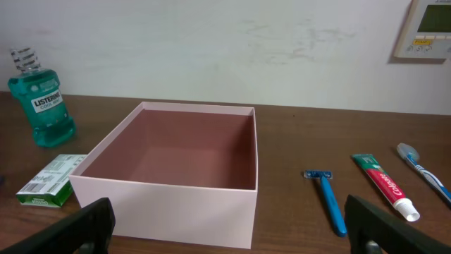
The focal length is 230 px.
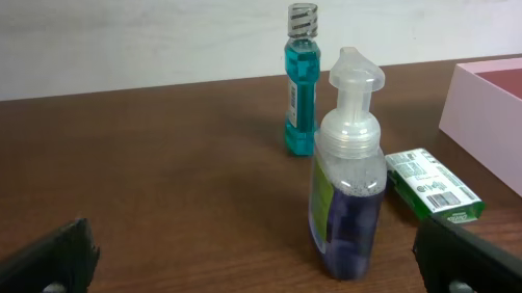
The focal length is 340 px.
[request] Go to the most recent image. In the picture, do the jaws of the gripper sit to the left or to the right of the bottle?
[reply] left
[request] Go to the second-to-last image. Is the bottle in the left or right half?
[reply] left
